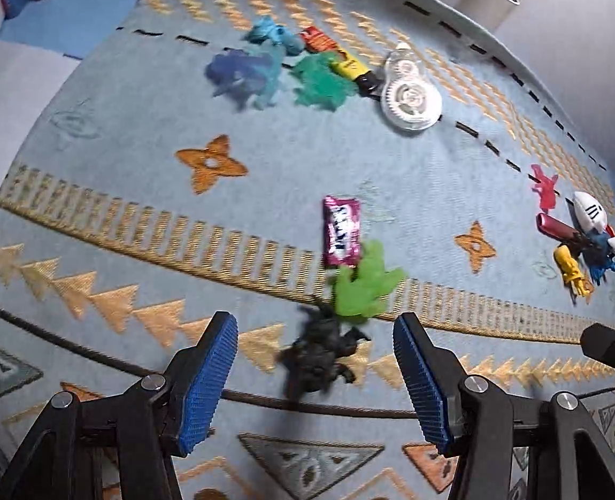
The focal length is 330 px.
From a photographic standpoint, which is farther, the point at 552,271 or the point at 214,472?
the point at 552,271

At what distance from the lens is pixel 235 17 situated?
0.229 meters

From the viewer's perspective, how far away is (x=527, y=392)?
0.701ft

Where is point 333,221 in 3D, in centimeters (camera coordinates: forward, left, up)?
(19.5, -1.5, 1.7)

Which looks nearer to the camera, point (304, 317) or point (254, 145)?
point (304, 317)

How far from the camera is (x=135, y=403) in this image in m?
0.069

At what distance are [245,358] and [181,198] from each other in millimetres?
97

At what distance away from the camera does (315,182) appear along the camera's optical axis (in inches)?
8.16

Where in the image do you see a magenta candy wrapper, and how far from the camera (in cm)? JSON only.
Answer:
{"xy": [341, 229], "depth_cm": 19.4}

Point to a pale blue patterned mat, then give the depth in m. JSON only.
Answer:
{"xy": [113, 177], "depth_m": 0.169}

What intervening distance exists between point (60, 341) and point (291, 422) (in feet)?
0.442

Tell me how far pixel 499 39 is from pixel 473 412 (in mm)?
423

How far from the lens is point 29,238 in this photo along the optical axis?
0.468 feet

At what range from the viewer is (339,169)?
8.48 inches

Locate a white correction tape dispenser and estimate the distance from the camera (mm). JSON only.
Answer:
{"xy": [409, 92], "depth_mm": 229}

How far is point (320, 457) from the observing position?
0.161m

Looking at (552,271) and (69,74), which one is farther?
(552,271)

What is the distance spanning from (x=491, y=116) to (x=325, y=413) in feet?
0.970

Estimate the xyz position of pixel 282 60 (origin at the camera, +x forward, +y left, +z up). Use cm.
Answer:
(22.9, 2.0, 15.0)

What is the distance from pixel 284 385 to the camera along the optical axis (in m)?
0.168
